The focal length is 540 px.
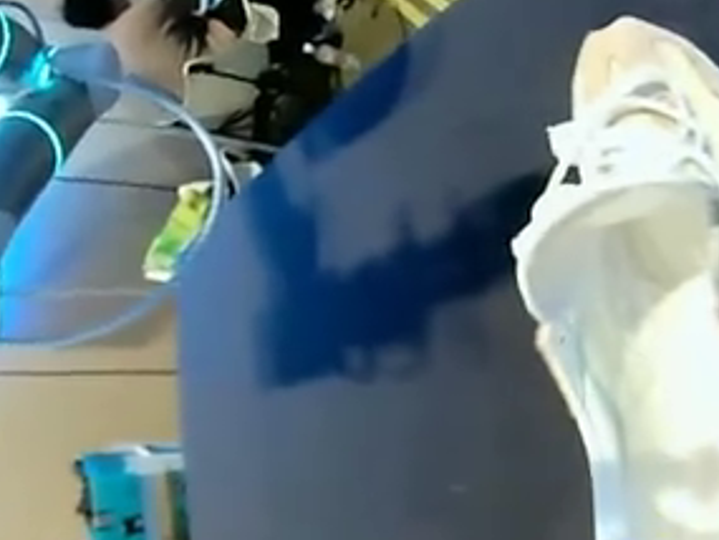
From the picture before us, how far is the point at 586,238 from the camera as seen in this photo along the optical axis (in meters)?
0.20

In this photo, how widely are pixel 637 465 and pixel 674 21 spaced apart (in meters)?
0.26

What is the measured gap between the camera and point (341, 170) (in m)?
0.55

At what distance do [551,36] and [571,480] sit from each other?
299 millimetres

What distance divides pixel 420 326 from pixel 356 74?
177.0 cm

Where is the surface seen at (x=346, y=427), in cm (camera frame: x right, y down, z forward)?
(-1.2, 14.9, 49.1)

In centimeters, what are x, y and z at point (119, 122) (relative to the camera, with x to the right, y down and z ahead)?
(-86.9, -57.8, 179.1)

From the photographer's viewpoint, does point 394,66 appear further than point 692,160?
Yes

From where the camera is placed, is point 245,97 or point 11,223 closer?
point 11,223

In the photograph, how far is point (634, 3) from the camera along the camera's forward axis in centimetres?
28.3

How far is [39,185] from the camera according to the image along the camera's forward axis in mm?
444

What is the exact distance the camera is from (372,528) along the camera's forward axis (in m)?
0.44

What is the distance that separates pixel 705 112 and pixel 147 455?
176.9 cm

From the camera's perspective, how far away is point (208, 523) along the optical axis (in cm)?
79.5

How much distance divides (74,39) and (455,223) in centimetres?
205.1

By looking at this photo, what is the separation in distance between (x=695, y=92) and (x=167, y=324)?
2.28m

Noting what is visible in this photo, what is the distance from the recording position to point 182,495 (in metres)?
1.58

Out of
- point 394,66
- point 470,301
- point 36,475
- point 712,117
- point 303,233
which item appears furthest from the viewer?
point 36,475

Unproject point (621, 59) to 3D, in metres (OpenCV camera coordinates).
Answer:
(0.125, -0.107, 0.223)

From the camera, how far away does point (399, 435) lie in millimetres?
428

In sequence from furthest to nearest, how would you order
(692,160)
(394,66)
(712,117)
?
(394,66)
(712,117)
(692,160)

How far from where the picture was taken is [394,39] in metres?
1.82

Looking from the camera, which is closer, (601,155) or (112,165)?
(601,155)
